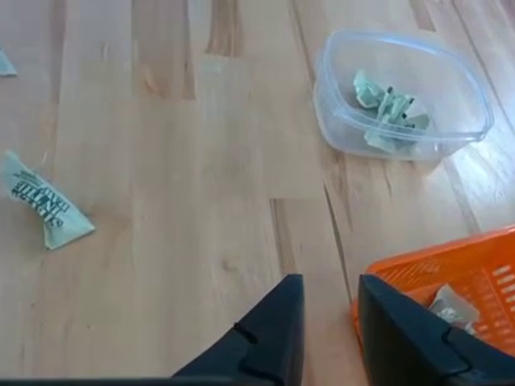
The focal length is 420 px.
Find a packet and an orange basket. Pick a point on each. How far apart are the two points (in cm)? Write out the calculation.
Packet: pixel (67, 224), depth ≈ 22.3 cm
Orange basket: pixel (504, 267), depth ≈ 30.2 cm
Offset across the image ≈ 27.7 cm
Depth offset = 30.2 − 22.3 = 7.9 cm
Straight-line distance = √(offset across the image² + depth offset²) = √(27.7² + 7.9²) = 28.8 cm
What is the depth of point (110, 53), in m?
0.291
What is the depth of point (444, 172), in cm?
35.4
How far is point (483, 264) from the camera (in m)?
0.306
